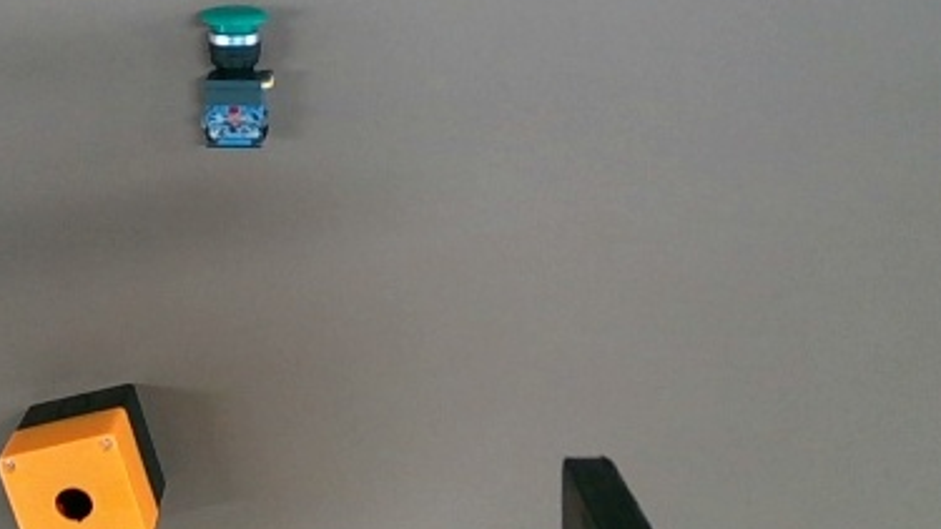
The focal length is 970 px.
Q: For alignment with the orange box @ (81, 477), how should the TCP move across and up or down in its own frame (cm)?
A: Left by 13.7 cm / down by 19.2 cm
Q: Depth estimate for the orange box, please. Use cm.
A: 56.4 cm
